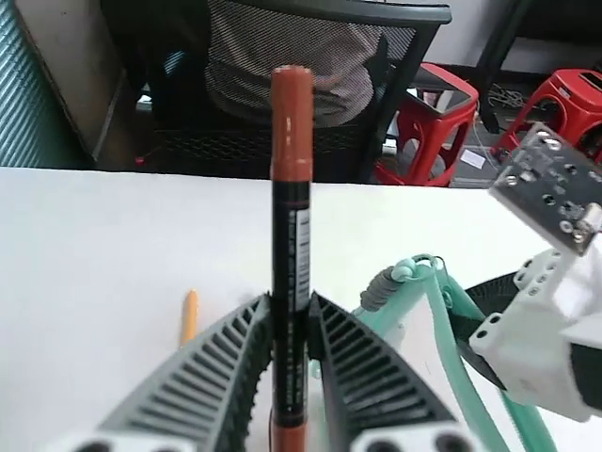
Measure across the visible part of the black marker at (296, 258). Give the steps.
Real size ≈ 1.1 cm
Endpoints: (272, 258), (310, 259)
Apparent size = √((310 - 272)² + (259 - 258)²) = 38 px
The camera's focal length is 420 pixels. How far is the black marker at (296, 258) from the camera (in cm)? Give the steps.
Distance from the camera = focal length · real size / apparent size = 420 · 1.1 / 38 = 12.2 cm
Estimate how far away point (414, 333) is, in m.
0.454
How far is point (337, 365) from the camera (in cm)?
9.8
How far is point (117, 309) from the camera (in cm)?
45.3
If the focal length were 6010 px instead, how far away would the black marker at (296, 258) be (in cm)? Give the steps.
Distance from the camera = focal length · real size / apparent size = 6010 · 1.1 / 38 = 174.0 cm
